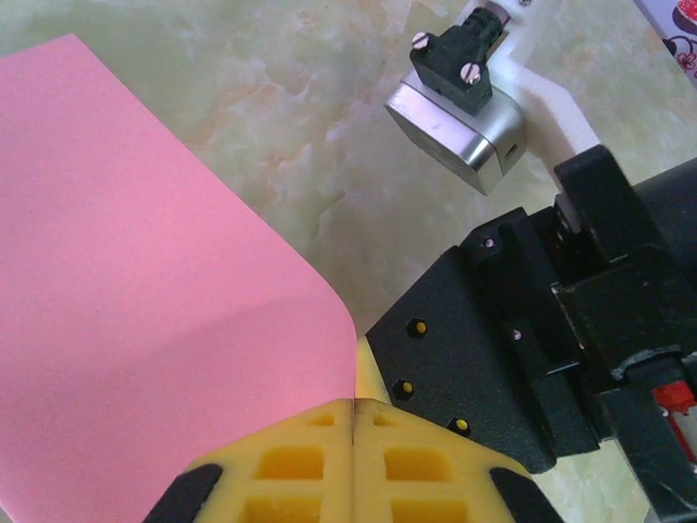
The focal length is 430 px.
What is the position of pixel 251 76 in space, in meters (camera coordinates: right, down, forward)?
(-0.044, -0.083, 0.193)

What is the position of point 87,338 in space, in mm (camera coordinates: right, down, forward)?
(-83, 25, 135)

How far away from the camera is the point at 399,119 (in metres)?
0.145

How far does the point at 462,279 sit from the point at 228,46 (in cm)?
15.5

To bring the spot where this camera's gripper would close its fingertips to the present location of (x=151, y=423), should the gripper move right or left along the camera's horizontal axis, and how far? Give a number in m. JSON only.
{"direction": "left", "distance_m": 0.063}

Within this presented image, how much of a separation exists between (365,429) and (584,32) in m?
0.396

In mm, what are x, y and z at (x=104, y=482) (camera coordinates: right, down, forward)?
(-73, 66, 126)

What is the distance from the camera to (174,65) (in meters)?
0.178

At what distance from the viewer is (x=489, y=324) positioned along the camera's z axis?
0.364ft

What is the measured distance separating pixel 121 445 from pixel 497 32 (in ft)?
0.543

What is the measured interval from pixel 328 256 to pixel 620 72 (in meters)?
0.328

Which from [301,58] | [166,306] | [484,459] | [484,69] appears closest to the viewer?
[484,459]

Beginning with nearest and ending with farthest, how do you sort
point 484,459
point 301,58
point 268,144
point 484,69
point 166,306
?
point 484,459
point 484,69
point 166,306
point 268,144
point 301,58

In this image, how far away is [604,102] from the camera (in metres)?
0.326

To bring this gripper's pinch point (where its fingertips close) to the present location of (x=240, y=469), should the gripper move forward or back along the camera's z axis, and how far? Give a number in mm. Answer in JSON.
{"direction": "back", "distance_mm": 32}

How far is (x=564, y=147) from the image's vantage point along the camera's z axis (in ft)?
0.374

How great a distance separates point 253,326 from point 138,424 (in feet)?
0.153

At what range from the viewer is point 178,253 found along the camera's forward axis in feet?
0.506

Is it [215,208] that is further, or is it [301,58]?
[301,58]

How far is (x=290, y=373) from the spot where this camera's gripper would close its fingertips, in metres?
0.060

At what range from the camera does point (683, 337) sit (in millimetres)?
74

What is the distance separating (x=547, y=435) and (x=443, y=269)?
48 millimetres

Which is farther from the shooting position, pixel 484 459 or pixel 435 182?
pixel 435 182

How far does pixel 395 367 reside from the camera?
0.391 ft

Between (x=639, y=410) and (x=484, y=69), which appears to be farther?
(x=484, y=69)

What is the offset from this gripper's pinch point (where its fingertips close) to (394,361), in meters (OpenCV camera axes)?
(0.012, -0.002, 0.024)

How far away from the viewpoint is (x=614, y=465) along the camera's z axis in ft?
0.704
